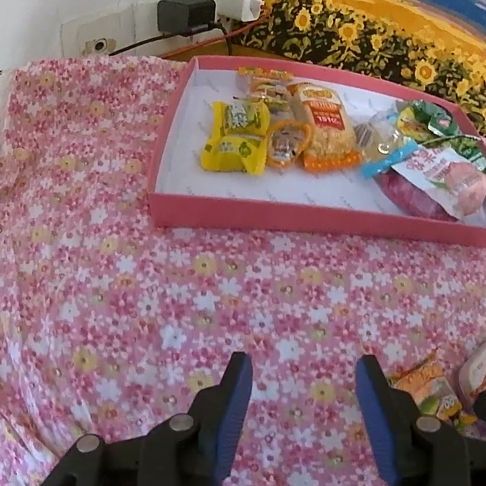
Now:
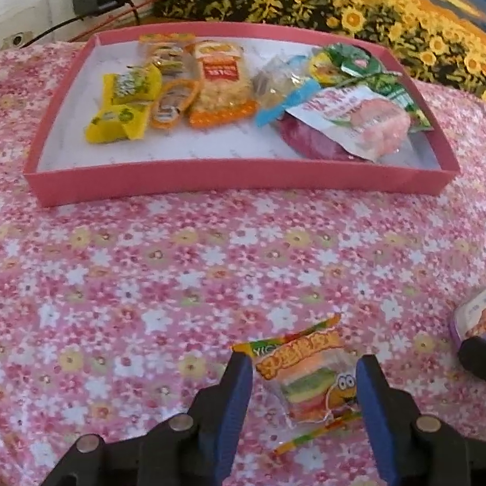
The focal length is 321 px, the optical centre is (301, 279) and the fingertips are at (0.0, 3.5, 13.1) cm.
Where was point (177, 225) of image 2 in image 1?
[301, 263]
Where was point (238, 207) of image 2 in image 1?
[353, 252]
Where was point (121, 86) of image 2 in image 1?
[233, 117]
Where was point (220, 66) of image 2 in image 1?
[327, 113]
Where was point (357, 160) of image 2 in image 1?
[452, 220]
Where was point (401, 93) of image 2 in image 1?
[479, 157]
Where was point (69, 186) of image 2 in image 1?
[191, 212]
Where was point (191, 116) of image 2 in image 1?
[305, 159]
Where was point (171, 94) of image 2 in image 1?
[285, 135]
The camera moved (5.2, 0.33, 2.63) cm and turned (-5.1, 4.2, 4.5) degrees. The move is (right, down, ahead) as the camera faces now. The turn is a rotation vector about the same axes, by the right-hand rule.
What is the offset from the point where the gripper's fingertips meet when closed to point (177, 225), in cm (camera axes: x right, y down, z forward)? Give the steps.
Same point in image 1: (301, 263)
Lens distortion: too large to triangulate
Depth by eye ≈ 16.3 cm
Right of the camera ≈ -6.7 cm
Down from the camera ≈ -2.9 cm
From the fingertips = (right, down, depth) - fingertips = (-6.7, -2.9, 16.3) - (0.0, 3.5, 13.1) = (-6.7, -6.4, 3.2) cm
Between the fingers? no
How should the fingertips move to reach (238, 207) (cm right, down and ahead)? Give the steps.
Same point in image 1: (353, 252)
Lens distortion: small
Corrected for the turn = (353, 252) rotated by (5.1, -4.2, -4.5) degrees = (326, 220)
Parallax in x = 326 - 238 = 88 px
Pixels from centre = 326 - 301 = 25 px
Depth = (focal length * move right - pixels from centre * move ahead) / parallax = (321 * 5.2 - 25 * 2.63) / 88 = (1669.2 - 65.75) / 88 = 1603.45 / 88 = 18.2 cm
Right of the camera ≈ -3.7 cm
Down from the camera ≈ -4.2 cm
From the fingertips = (right, down, depth) - fingertips = (-3.7, -4.2, 18.2) - (0.0, 3.5, 13.1) = (-3.7, -7.7, 5.1) cm
Between the fingers? no
